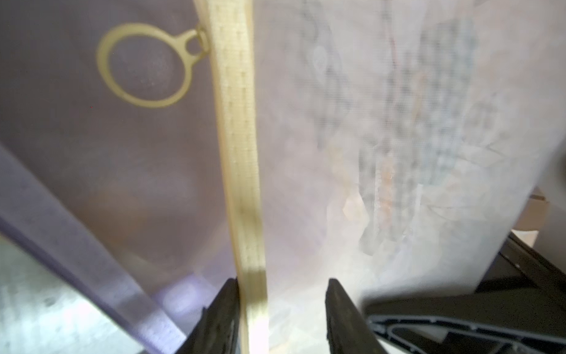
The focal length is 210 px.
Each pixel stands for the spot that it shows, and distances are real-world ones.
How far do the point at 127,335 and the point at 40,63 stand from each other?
0.117 meters

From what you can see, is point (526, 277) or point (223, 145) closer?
point (223, 145)

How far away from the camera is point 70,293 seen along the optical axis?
3.46 inches

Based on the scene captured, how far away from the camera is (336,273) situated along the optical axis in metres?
0.158

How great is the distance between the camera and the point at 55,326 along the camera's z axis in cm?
8.7

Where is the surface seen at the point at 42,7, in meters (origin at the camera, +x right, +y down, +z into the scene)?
(-0.079, -0.052, 0.066)

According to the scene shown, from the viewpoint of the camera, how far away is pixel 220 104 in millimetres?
80

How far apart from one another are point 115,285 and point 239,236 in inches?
2.57

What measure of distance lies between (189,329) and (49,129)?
0.113 m

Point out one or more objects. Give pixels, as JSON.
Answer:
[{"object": "pencil pouch", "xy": [356, 134]}]

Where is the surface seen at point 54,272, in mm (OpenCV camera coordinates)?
(-91, 36, 83)

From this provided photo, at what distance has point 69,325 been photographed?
0.090m

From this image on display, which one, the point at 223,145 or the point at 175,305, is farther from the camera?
the point at 175,305

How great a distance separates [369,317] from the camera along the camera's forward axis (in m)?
0.157

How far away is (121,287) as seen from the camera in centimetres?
9.8

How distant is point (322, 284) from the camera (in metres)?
0.163

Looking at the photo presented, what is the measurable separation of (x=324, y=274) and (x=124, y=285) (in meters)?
0.125
